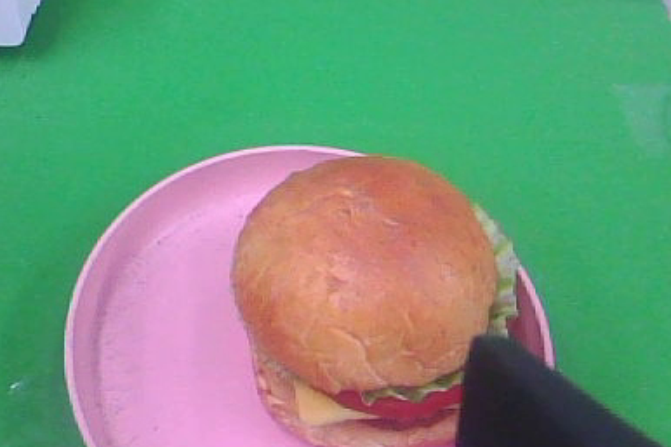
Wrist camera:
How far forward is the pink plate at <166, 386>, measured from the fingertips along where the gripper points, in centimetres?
22.3 centimetres in the pointing direction.
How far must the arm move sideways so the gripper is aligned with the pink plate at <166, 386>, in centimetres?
1.7 centimetres left, more or less.
